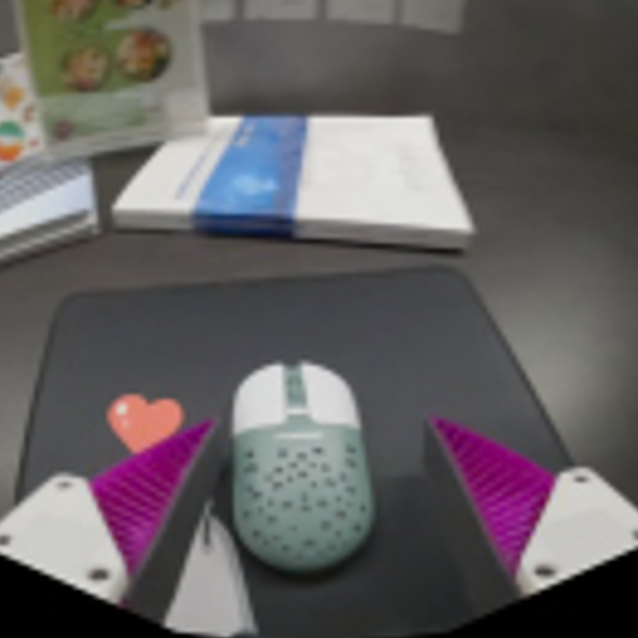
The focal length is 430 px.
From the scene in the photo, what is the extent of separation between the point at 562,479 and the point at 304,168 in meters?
0.343

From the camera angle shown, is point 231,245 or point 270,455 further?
point 231,245

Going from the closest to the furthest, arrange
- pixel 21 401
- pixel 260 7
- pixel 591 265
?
pixel 21 401
pixel 591 265
pixel 260 7

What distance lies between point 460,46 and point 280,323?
48.6cm

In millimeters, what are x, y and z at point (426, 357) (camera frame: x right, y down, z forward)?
(65, 25, 255)

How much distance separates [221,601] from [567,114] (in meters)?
0.789

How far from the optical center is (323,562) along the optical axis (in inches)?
6.01

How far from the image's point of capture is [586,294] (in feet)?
1.025

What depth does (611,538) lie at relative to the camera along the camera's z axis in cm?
6.7

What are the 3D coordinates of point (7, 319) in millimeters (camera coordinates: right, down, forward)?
(-231, 9, 254)

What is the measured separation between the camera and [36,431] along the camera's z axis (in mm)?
194

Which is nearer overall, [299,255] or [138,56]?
[299,255]

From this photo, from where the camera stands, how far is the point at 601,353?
26.6cm

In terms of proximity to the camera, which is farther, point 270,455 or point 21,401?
point 21,401

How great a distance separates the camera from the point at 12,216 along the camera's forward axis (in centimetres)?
32.3

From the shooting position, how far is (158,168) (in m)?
0.370

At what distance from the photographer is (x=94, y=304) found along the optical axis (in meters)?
0.269

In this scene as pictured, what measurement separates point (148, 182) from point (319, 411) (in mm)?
276

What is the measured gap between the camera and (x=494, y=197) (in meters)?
0.421

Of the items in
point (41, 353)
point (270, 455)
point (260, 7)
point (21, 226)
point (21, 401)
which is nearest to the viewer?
point (270, 455)

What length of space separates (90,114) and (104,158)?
62 mm

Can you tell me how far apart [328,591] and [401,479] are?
0.223 feet

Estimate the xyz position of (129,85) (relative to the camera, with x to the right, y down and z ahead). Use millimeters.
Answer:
(-209, -248, 380)
